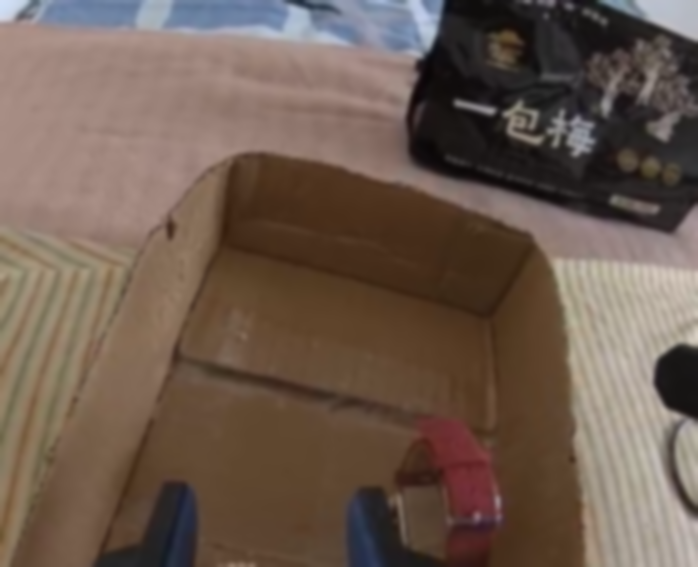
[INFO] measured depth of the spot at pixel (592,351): 14in.
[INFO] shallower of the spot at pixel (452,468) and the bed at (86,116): The spot at pixel (452,468).
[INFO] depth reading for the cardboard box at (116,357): 8in.
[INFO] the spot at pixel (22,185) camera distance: 14in.
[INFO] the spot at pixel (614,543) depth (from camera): 10in.
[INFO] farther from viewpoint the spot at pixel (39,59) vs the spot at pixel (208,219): The spot at pixel (39,59).
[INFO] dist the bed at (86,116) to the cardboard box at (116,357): 11in.
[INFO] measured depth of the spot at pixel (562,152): 17in.
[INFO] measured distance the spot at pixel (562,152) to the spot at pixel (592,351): 6in.
